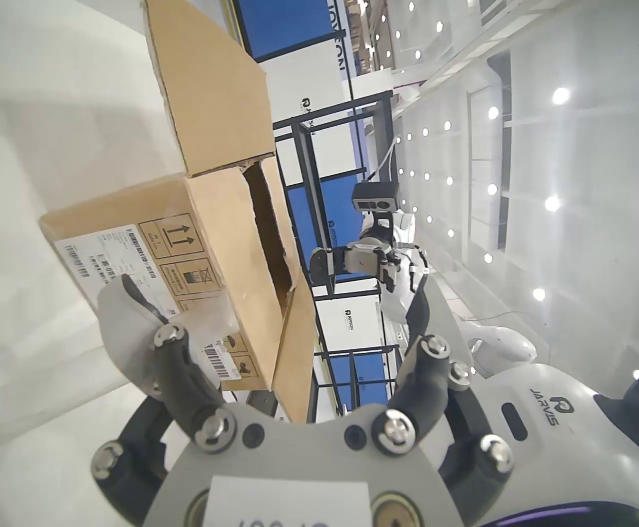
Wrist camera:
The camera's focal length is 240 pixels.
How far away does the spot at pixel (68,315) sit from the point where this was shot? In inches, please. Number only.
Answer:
8.3
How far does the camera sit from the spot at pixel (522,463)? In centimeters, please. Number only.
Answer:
33.6
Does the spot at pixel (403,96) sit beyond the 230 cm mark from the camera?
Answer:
Yes
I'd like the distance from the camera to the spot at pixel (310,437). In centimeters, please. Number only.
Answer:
5.5
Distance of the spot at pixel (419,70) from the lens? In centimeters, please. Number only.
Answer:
445.6
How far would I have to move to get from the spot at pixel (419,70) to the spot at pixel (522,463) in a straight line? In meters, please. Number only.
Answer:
6.174
